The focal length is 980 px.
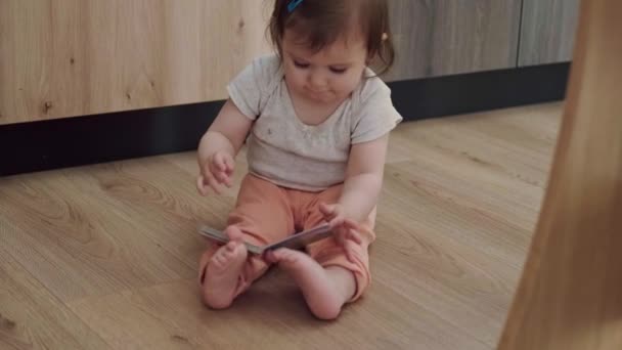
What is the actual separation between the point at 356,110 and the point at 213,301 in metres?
0.36

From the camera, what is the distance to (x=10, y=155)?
1.78 metres

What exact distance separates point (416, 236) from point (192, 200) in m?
0.40

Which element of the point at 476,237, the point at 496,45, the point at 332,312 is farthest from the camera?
the point at 496,45

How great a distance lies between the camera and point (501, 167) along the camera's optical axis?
1.95m

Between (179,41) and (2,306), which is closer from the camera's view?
(2,306)

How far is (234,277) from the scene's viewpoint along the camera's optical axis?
50.4 inches

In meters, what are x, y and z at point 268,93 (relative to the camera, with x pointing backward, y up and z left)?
(-1.47, 0.12, 0.06)

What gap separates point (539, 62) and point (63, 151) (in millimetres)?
1114

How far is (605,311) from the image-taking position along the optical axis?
2.78ft

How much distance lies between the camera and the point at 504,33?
2.20 meters

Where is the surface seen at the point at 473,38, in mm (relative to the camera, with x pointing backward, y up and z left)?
(-2162, 302, -358)

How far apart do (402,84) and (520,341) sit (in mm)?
1450

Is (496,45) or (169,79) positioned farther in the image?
(496,45)

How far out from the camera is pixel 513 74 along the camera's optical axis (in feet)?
7.79

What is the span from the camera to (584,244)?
792 mm

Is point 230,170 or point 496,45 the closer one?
point 230,170

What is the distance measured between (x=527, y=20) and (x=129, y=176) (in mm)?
984

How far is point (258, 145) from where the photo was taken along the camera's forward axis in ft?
4.92

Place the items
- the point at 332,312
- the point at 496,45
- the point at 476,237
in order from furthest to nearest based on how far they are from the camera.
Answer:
the point at 496,45, the point at 476,237, the point at 332,312

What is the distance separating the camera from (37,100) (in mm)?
1667

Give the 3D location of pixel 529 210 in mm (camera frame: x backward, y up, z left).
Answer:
(-1720, -62, -384)

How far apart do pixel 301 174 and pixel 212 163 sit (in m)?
0.18
